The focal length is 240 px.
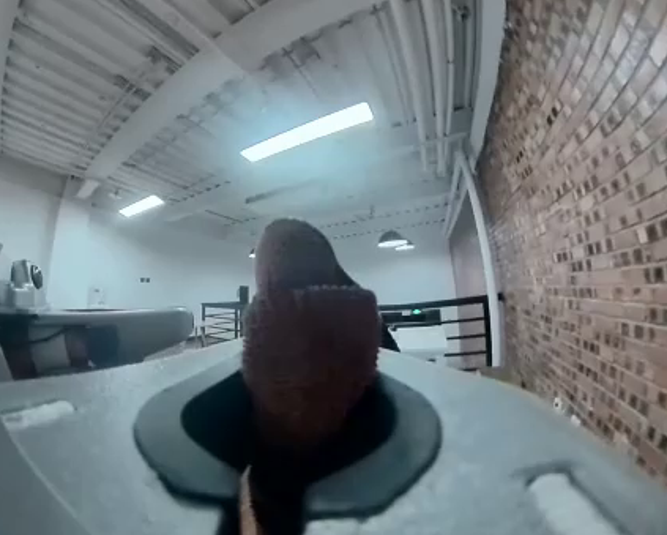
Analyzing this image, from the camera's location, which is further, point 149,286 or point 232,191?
point 149,286

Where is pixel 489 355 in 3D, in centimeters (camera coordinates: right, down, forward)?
(165.1, 97.4, 236.8)

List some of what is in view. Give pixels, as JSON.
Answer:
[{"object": "brown cloth", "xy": [300, 292]}]

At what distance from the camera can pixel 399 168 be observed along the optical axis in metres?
3.23

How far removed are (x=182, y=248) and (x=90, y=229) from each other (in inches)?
81.41

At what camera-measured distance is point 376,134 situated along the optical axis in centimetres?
259.8

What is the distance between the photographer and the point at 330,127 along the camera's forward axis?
1.59 m

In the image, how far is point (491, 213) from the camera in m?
2.27

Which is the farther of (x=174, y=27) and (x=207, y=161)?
(x=207, y=161)

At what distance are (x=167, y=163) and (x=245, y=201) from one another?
1.45 meters

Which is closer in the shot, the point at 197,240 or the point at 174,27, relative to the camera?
the point at 174,27

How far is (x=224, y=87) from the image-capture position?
1603 millimetres

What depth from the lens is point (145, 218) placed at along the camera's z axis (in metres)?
3.90

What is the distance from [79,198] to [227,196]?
2701 mm

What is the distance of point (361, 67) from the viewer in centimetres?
160.6

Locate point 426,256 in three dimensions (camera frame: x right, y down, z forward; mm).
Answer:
(2806, -275, 7154)

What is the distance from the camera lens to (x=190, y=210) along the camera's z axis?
3896 millimetres

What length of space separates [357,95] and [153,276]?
16.267ft
